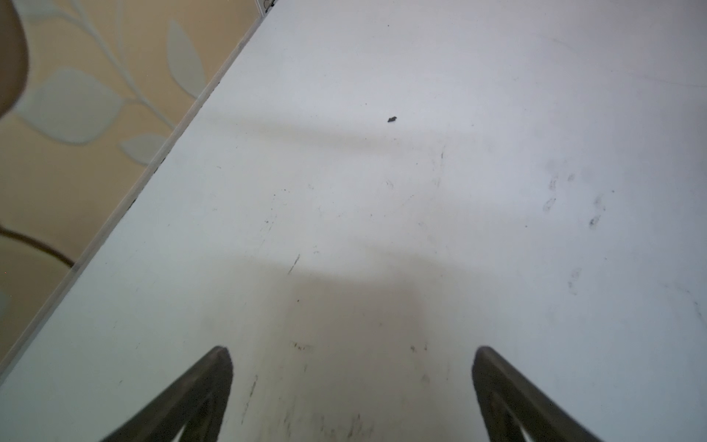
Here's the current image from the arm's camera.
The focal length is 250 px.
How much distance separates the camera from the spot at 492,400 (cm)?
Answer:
8.2 cm
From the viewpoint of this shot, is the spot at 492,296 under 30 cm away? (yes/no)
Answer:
Yes
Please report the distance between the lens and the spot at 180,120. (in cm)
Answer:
28.9 cm
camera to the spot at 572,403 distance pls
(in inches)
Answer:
4.4 in
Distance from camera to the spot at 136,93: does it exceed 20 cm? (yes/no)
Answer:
Yes
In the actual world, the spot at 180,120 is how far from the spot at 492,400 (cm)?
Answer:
36.4 cm
